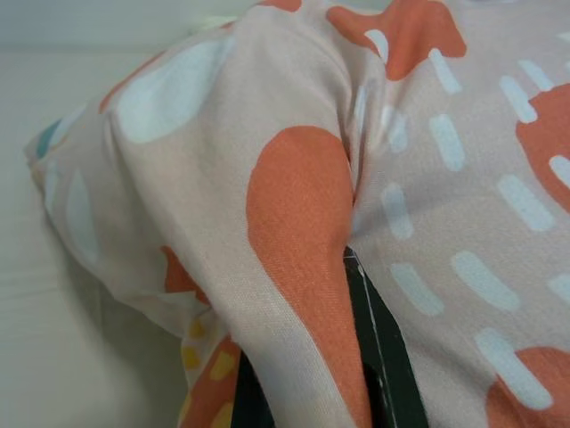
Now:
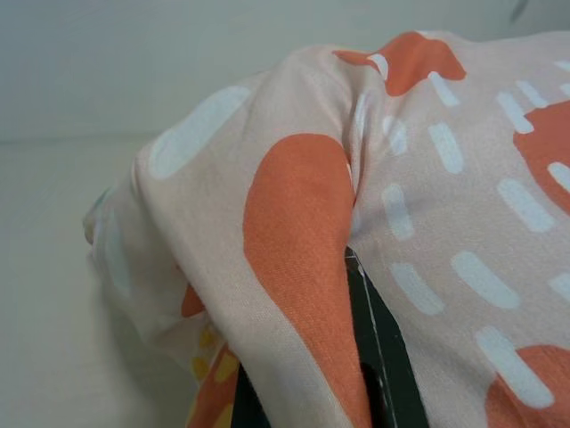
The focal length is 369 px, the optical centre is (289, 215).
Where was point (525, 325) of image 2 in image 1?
moved
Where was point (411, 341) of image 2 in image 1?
moved
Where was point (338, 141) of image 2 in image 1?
moved
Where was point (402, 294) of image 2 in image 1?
moved
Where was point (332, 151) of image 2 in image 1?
moved
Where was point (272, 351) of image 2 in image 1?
moved
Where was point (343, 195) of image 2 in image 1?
moved
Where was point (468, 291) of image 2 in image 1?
moved
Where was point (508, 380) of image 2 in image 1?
moved
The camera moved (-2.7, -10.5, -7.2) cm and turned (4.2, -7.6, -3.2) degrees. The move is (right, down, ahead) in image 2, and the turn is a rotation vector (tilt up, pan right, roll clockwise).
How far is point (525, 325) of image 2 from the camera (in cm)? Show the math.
In image 1: it moved, so can't triangulate
Estimated depth ≈ 8.4 cm
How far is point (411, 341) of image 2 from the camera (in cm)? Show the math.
In image 1: it moved, so can't triangulate
Estimated depth ≈ 8.9 cm
